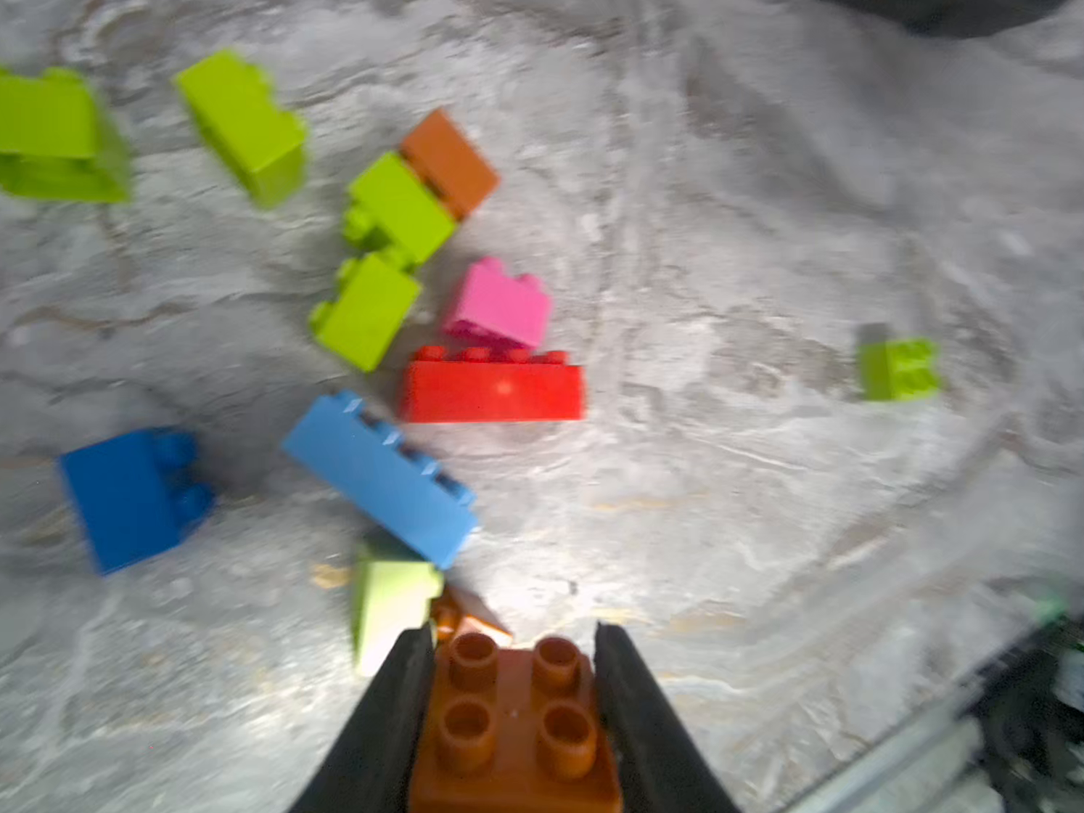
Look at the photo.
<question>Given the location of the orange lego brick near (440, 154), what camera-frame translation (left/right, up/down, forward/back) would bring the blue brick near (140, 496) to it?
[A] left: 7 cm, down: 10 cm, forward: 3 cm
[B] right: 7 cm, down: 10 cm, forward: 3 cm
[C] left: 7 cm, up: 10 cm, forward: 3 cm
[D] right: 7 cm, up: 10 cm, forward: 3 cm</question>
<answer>[D]</answer>
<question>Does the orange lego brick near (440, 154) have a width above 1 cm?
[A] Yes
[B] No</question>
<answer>[A]</answer>
